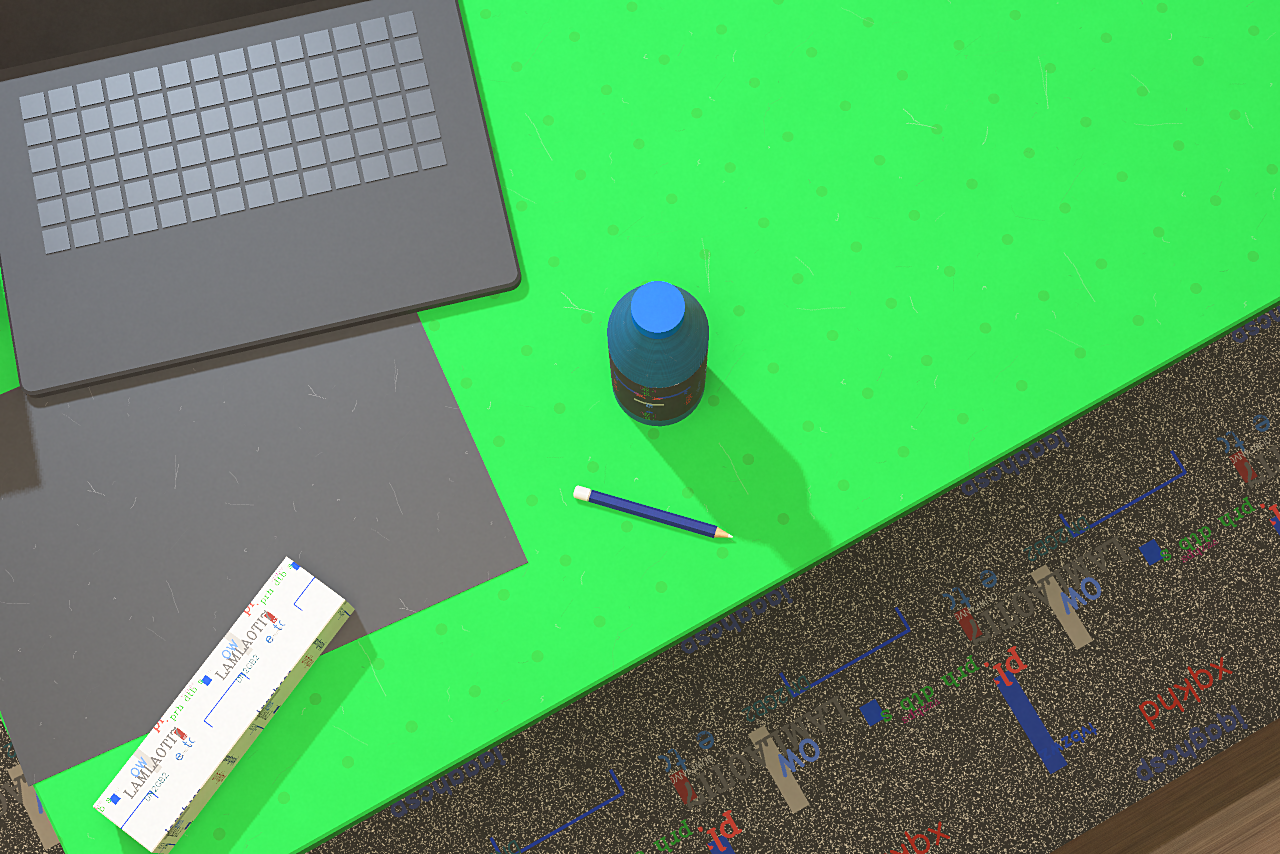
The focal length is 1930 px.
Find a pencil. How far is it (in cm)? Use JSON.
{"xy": [649, 513], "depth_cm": 120.3}
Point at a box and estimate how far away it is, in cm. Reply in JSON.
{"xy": [224, 708], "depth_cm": 114.5}
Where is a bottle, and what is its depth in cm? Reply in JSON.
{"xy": [658, 353], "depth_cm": 109.9}
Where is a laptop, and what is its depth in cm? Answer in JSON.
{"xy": [235, 178], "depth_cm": 125.2}
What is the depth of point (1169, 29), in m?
1.284
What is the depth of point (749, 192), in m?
1.260
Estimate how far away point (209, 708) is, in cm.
114.5
